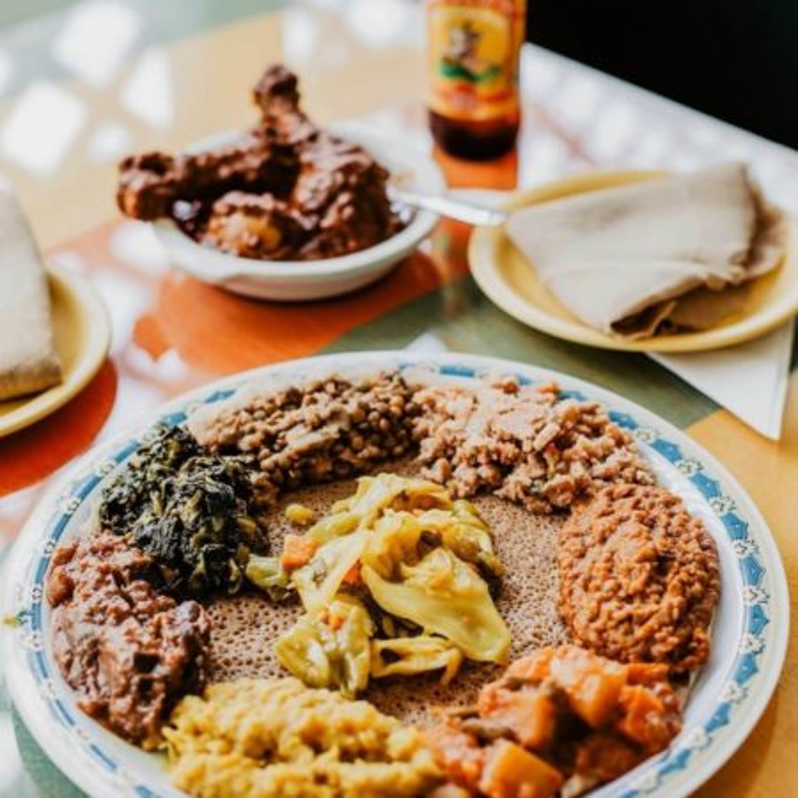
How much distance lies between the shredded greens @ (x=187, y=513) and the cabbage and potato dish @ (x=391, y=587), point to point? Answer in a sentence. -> It's about 0.096 metres.
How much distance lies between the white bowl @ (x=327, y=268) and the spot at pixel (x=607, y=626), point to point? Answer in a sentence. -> It's about 0.287 metres.
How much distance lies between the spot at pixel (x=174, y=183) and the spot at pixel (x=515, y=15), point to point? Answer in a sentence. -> It's about 0.222 metres.
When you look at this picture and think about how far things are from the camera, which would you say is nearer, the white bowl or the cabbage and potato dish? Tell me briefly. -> Looks like the cabbage and potato dish.
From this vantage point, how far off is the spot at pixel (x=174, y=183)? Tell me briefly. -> Roughly 0.951 metres from the viewpoint.
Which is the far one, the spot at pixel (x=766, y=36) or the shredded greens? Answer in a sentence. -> The spot at pixel (x=766, y=36) is farther.
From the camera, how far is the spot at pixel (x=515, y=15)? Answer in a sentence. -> It's 1.006 metres away.
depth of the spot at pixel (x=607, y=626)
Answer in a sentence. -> It's roughly 0.707 metres from the lens.
